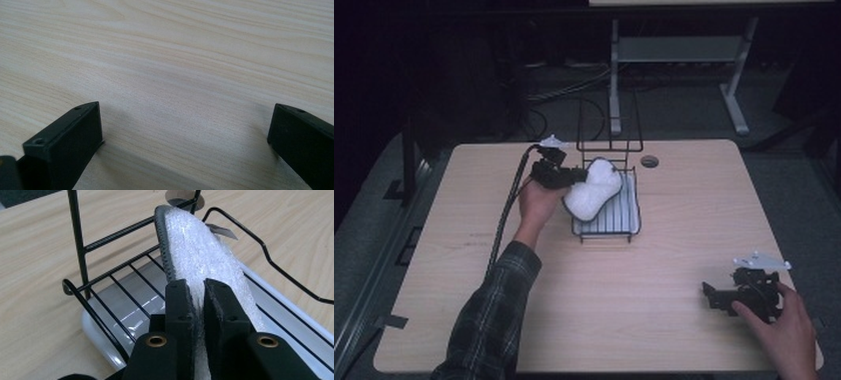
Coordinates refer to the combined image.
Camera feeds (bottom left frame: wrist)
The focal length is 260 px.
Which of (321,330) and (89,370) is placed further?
(321,330)

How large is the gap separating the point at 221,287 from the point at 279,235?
0.775ft

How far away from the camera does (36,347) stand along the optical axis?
0.179 metres

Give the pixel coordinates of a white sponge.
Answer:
(200, 251)

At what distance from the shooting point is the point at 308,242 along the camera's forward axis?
0.989 feet

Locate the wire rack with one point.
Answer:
(301, 288)

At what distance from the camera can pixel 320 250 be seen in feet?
0.969

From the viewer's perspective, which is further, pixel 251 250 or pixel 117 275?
pixel 251 250

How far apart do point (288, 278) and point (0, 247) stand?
273 millimetres

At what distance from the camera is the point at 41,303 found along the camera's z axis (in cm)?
19.9

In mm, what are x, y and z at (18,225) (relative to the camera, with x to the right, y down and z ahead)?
(-140, -56, 241)

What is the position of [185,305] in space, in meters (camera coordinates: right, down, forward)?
(0.006, 0.007, 0.086)

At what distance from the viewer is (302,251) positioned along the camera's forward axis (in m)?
0.289

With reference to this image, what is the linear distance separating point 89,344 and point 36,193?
4.515 feet

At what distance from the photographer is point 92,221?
26.1cm

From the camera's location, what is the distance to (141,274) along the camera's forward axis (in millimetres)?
202

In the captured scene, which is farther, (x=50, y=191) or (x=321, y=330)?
(x=50, y=191)

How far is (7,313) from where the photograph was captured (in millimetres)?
190

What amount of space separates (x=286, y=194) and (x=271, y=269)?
0.160m
